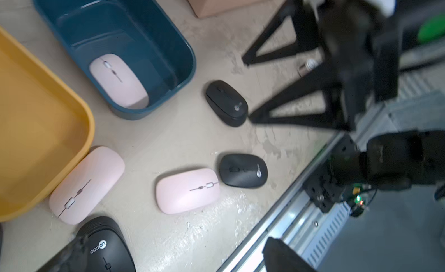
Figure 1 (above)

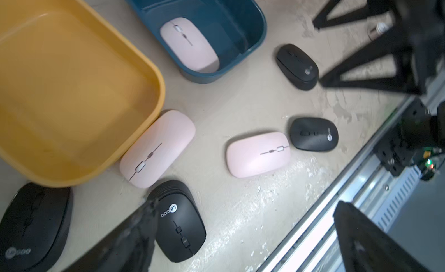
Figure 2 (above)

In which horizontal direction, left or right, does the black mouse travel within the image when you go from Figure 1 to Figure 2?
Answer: right
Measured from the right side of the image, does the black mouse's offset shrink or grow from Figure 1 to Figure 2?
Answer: shrink
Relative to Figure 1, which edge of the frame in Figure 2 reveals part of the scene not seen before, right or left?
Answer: left
